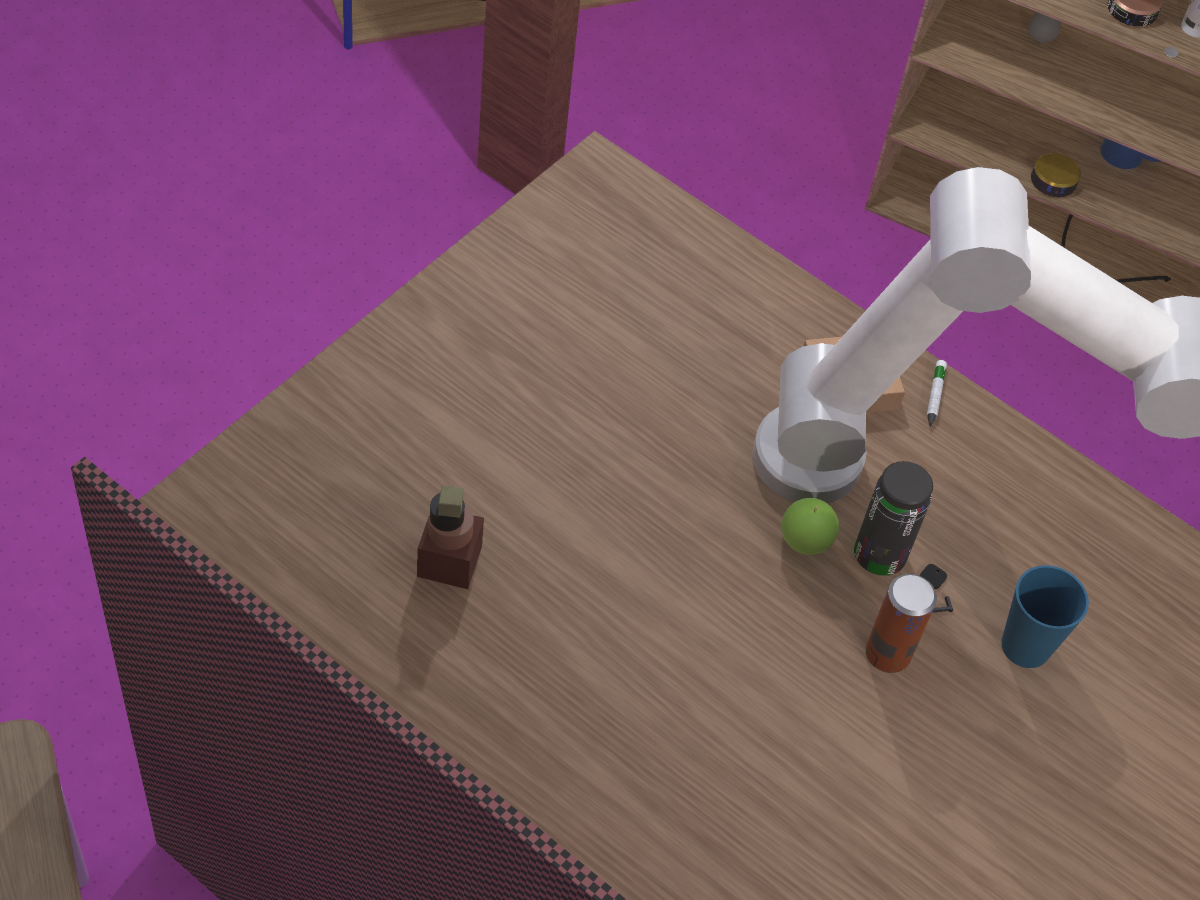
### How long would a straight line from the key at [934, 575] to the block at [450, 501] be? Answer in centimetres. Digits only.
58

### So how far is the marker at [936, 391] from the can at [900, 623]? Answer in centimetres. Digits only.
42

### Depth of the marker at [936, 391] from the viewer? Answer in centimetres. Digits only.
244

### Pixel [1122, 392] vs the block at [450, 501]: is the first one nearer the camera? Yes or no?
no

